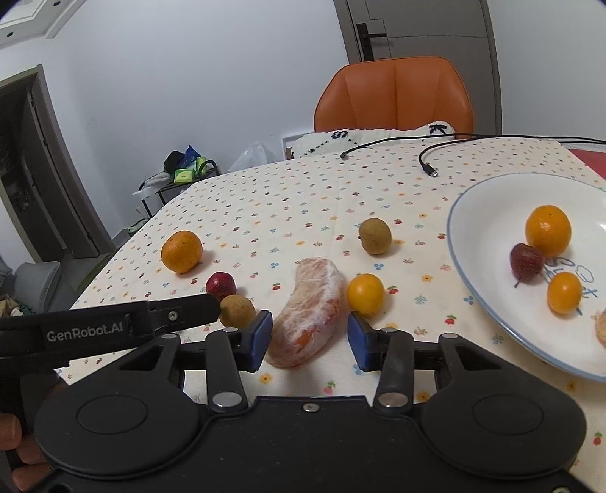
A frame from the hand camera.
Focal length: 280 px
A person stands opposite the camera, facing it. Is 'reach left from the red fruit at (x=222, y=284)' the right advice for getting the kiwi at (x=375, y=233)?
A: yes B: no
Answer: A
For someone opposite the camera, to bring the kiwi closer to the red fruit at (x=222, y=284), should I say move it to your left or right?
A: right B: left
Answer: A
